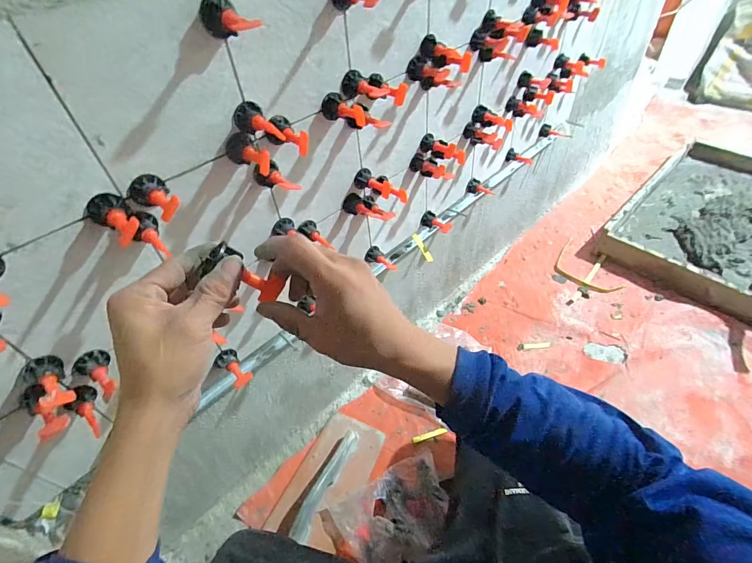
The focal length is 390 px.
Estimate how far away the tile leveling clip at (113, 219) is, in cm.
34.7
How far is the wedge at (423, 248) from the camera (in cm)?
76.8
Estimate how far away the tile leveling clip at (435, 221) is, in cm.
76.0
